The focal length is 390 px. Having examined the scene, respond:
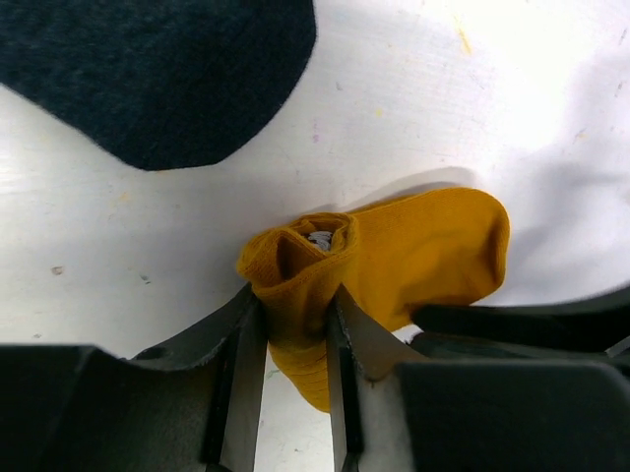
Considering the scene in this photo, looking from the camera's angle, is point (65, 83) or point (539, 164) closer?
point (65, 83)

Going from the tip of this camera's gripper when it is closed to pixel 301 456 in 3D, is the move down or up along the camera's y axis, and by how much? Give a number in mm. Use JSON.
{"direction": "down", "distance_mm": 106}

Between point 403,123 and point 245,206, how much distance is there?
79mm

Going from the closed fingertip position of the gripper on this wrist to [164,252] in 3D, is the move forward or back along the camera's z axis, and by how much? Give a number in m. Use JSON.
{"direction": "back", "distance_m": 0.018}

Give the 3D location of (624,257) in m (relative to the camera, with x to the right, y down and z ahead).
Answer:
(0.323, 0.019, 0.395)

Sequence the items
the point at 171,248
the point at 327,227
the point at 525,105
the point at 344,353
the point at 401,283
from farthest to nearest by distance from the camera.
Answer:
the point at 525,105, the point at 401,283, the point at 327,227, the point at 171,248, the point at 344,353

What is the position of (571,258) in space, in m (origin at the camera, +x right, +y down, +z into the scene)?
(0.218, 0.017, 0.322)

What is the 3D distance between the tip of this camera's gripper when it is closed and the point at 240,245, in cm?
2.7

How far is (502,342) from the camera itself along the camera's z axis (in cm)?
19.3

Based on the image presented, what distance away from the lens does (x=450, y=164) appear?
194 millimetres

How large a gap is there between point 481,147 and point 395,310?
9.7 centimetres

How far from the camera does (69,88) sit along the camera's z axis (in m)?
0.09

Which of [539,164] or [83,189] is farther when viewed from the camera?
[539,164]

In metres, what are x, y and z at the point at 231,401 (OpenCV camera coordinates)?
(-0.017, 0.034, 0.079)

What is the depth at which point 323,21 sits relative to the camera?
0.430ft

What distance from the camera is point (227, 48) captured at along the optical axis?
10.6cm

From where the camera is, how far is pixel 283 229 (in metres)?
0.14

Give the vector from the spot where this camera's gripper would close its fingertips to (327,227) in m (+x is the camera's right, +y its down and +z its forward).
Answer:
(0.011, -0.022, 0.005)

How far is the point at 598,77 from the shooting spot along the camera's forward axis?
23.9 cm

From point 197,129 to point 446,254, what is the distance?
0.435 ft

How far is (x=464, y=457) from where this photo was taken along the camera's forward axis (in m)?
0.03

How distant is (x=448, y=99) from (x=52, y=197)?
0.16 m

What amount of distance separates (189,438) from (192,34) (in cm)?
9.7

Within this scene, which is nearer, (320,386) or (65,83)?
(65,83)

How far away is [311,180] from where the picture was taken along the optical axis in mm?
153

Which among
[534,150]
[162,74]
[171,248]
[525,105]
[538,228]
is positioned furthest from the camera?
[538,228]

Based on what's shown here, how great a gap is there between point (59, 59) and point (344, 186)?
104 mm
